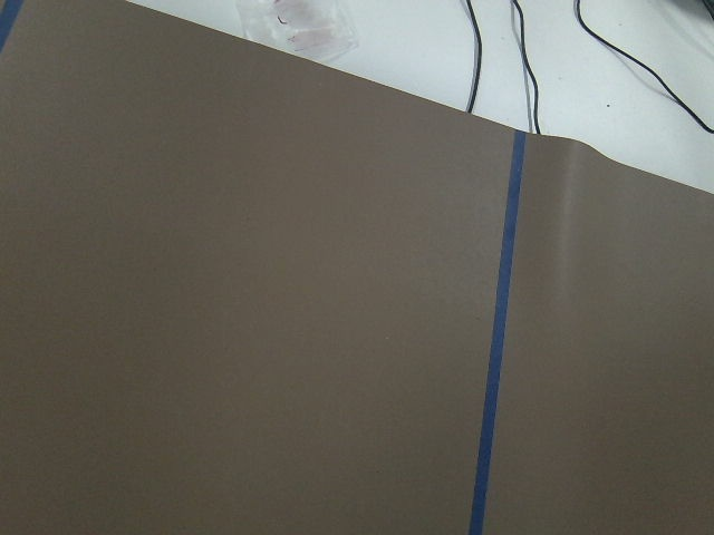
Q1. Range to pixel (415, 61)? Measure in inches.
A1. 22.2

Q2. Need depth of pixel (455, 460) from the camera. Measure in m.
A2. 0.376

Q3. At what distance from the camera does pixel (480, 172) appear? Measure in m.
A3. 0.432

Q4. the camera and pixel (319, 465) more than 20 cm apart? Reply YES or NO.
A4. YES

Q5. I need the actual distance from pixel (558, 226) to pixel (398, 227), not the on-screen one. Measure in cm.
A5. 14.4

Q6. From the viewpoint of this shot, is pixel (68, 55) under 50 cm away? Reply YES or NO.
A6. YES

